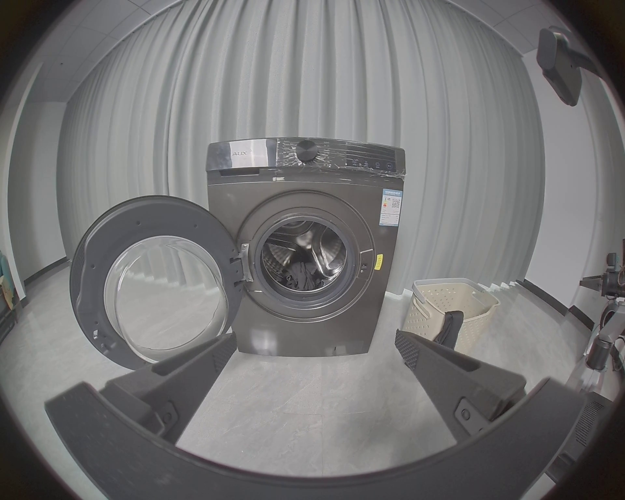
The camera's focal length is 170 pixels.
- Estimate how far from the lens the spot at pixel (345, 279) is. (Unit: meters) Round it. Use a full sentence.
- The spot at pixel (345, 279) is at a depth of 0.56 m.
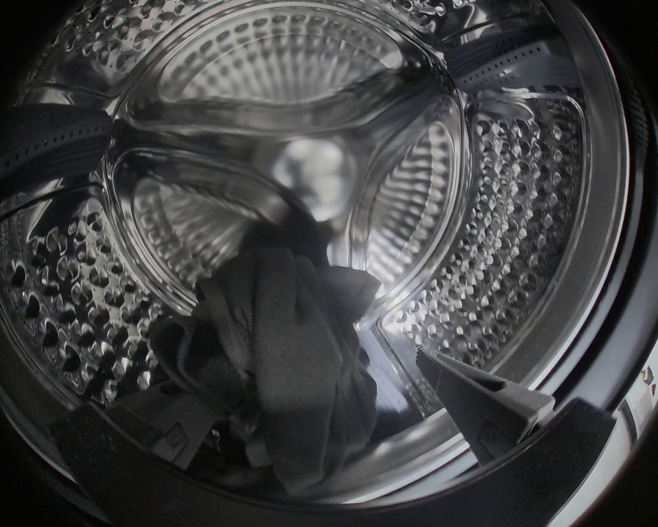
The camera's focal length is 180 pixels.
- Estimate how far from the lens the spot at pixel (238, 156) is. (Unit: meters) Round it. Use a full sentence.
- The spot at pixel (238, 156) is at a depth of 0.15 m.
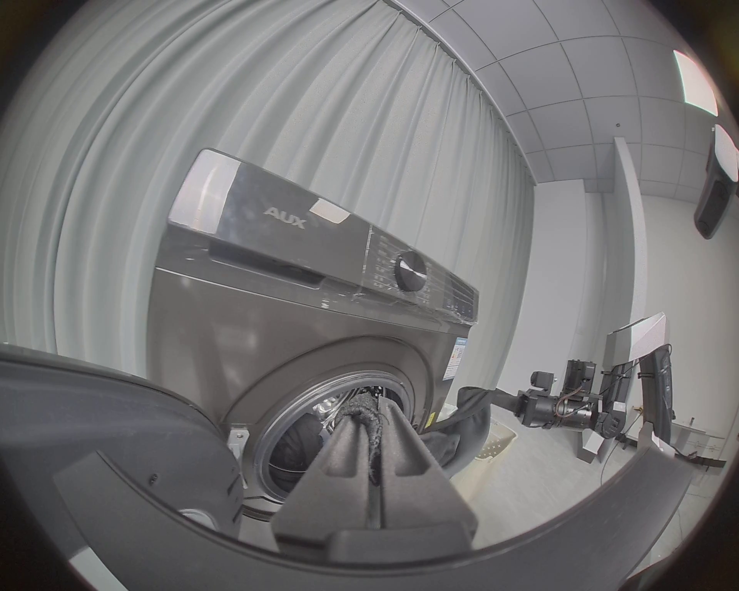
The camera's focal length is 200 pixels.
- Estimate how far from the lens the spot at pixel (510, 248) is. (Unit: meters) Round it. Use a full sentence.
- The spot at pixel (510, 248) is at a depth of 1.71 m.
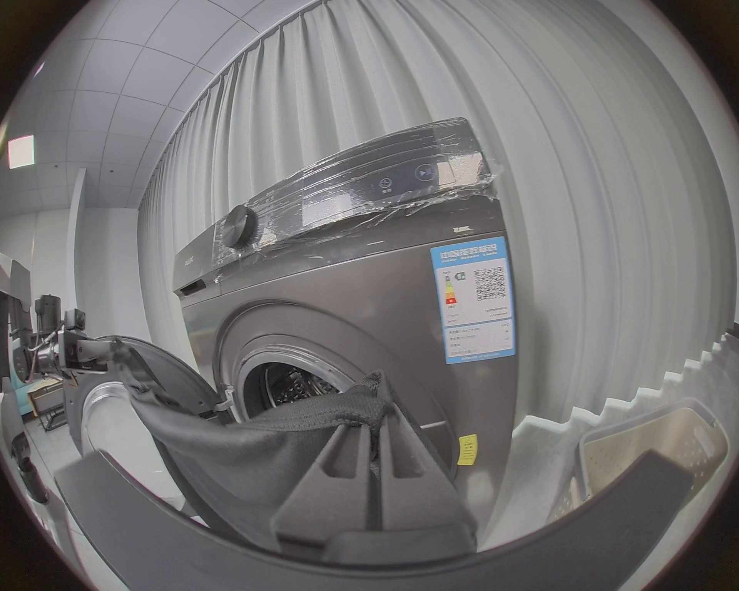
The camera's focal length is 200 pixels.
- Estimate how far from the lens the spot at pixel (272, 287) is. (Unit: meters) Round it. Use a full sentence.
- The spot at pixel (272, 287) is at a depth of 0.23 m.
